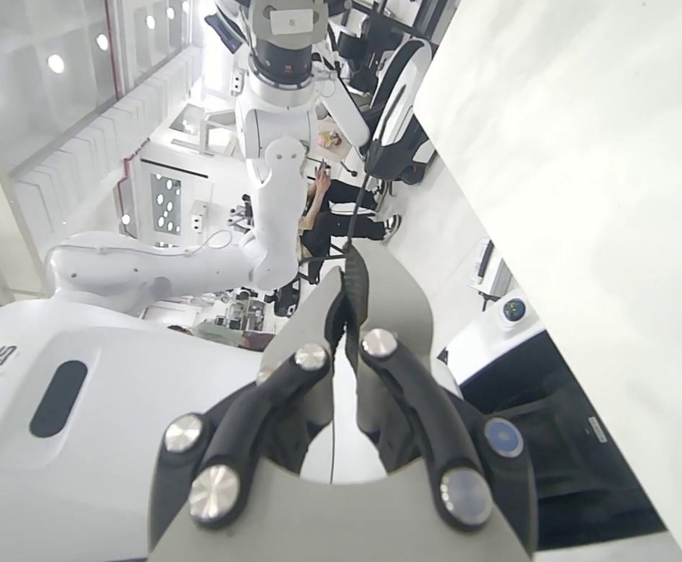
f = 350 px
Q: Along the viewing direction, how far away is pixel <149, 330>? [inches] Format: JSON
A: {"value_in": 15.4}
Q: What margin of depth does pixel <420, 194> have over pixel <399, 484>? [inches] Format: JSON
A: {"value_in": 73.1}
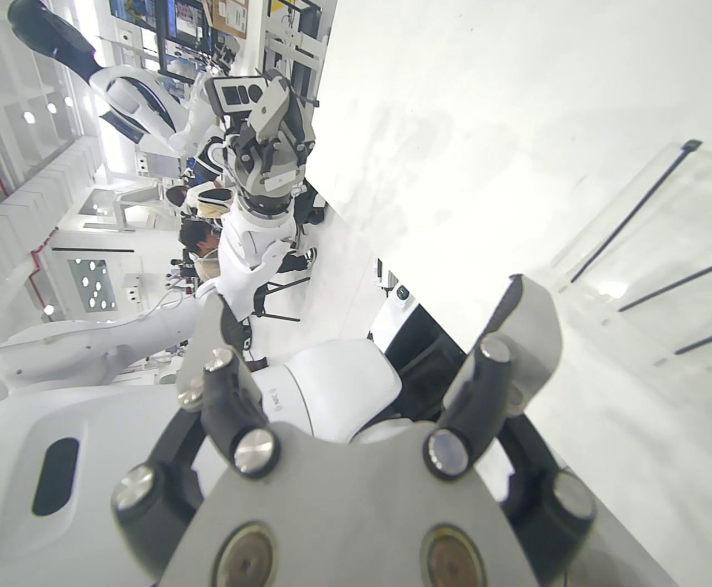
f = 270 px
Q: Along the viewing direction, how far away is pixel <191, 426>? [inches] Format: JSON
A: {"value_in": 2.8}
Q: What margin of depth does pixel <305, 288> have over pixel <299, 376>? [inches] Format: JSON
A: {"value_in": 77.4}
